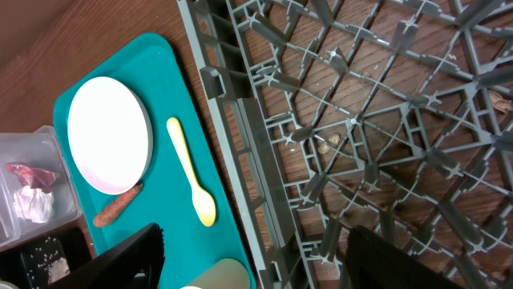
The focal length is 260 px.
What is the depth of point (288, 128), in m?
0.305
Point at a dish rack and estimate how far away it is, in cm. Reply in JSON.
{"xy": [387, 167], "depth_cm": 26.1}
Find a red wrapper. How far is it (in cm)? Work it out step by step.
Location: (36, 177)
Endpoints: (28, 185), (33, 167)
Size in the image = sqrt((33 - 28)^2 + (185 - 167)^2) = 19 px
Real size ≈ 3.2 cm
Distance = focal length * real size / size in the image = 260 * 3.2 / 19 = 43.8 cm
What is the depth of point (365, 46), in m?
0.266
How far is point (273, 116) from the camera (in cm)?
30.9
